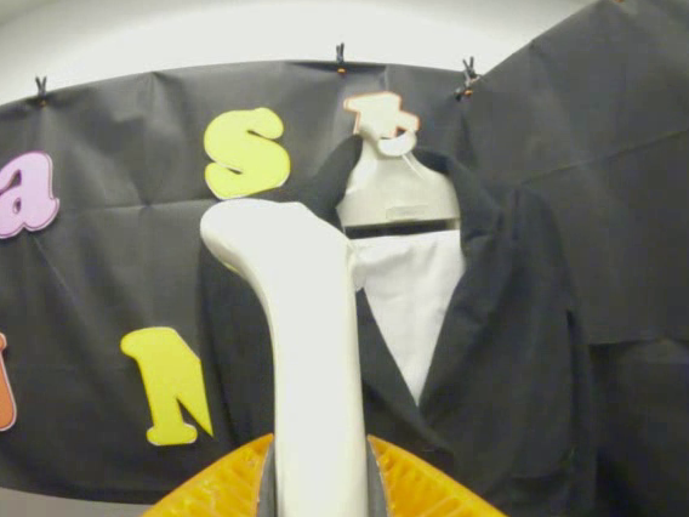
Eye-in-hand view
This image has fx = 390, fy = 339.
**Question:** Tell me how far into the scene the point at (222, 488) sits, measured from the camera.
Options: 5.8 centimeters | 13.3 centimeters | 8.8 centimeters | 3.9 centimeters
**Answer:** 8.8 centimeters

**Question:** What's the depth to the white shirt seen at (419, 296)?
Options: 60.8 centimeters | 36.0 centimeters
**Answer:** 36.0 centimeters

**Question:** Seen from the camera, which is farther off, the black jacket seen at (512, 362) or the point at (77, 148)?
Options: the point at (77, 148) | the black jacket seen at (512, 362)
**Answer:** the point at (77, 148)

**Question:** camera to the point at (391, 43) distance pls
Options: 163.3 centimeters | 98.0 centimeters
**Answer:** 98.0 centimeters

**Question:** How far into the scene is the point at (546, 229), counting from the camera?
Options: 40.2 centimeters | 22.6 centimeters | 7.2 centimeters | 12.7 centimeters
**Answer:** 40.2 centimeters

